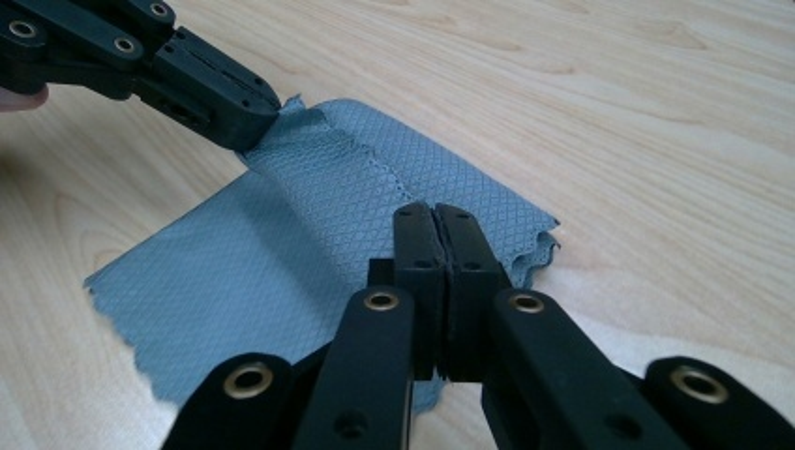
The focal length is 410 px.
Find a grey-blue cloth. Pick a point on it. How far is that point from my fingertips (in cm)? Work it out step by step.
Where the fingertips would meet: at (429, 248), depth ≈ 11.2 cm
Grey-blue cloth: at (235, 285), depth ≈ 15.4 cm
Ahead = object depth - fingertip depth = 15.4 - 11.2 = 4.2 cm
Right of the fingertips ≈ -7.0 cm
Down from the fingertips ≈ 1.7 cm
Straight-line distance = √(ahead² + right² + down²) = √(4.2² + (-7.0)² + 1.7²) = 8.3 cm
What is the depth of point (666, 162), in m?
0.179
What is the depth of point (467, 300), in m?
0.077
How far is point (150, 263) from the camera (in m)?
0.163
